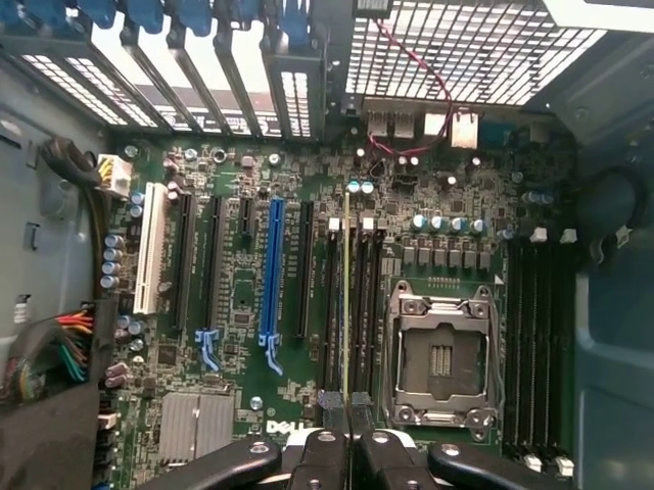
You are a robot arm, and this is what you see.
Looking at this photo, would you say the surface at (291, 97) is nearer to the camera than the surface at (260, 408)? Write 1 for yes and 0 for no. 1
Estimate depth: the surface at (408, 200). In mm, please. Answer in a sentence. The camera is separated from the surface at (408, 200) by 281 millimetres.
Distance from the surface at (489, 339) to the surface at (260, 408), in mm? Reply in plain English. Straight-line distance, the surface at (260, 408) to the surface at (489, 339): 161 millimetres.
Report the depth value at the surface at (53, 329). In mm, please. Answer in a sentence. The surface at (53, 329) is at a depth of 215 millimetres.
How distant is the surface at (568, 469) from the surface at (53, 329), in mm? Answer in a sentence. In the real scene, the surface at (53, 329) and the surface at (568, 469) are separated by 316 millimetres, point to point.
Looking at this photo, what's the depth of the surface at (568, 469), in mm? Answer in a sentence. The camera sees the surface at (568, 469) at a depth of 250 millimetres.
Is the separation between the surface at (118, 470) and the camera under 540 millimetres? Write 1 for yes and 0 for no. 1
